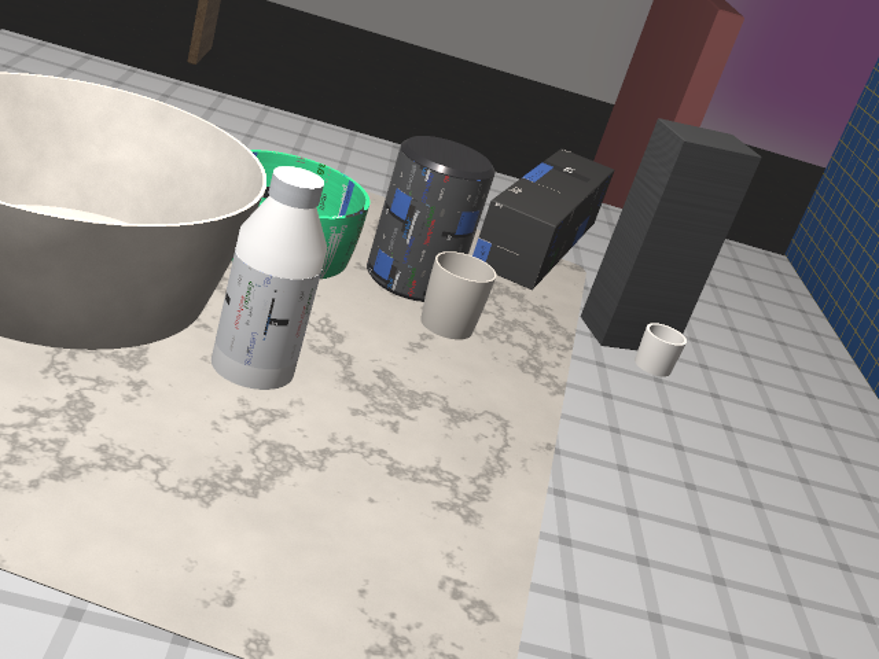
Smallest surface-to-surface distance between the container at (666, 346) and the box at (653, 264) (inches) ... 0.2
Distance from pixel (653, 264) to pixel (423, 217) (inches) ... 7.1
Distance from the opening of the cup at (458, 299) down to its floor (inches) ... 1.9
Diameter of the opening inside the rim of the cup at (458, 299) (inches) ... 1.7
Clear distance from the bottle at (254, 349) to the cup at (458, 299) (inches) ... 5.1
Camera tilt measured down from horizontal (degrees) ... 26
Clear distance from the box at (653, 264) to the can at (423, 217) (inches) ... 4.3
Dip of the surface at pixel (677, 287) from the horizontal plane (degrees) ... 90
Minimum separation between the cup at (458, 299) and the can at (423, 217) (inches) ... 0.3
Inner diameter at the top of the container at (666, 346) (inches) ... 1.1
